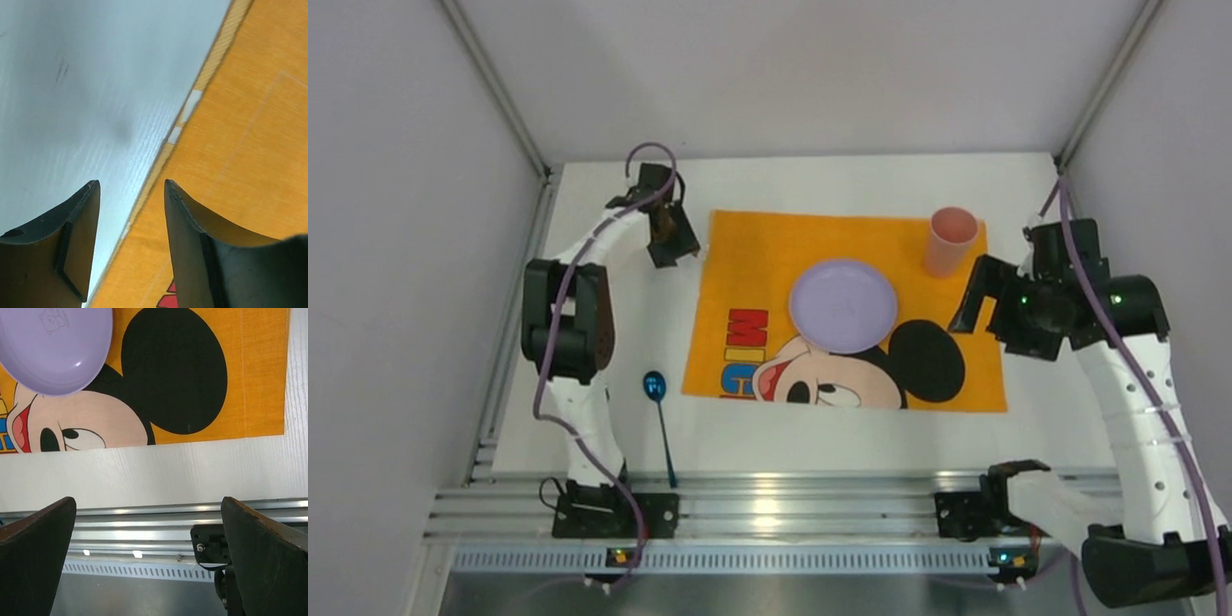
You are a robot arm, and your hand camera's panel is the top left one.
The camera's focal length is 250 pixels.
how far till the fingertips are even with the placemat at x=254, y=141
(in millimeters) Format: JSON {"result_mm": 51}
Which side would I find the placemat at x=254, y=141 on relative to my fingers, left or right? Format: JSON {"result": "right"}
